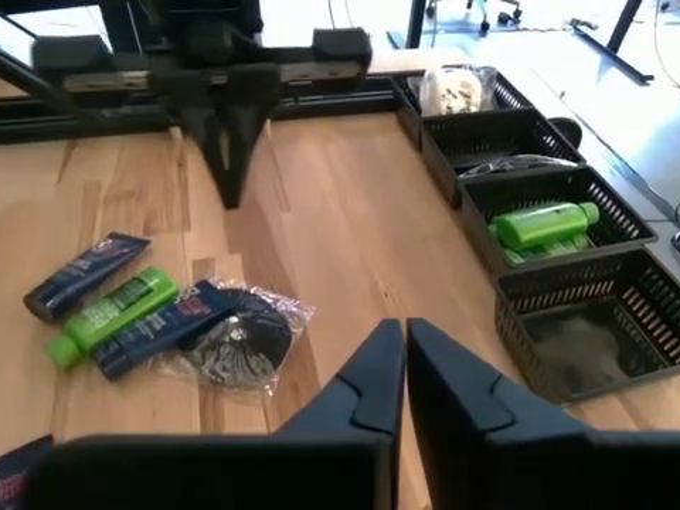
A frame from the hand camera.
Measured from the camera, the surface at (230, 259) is 43.0 cm away.
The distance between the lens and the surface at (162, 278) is 38.4 cm.
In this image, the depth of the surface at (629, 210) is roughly 41.8 cm.
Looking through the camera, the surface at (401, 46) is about 272.5 cm away.
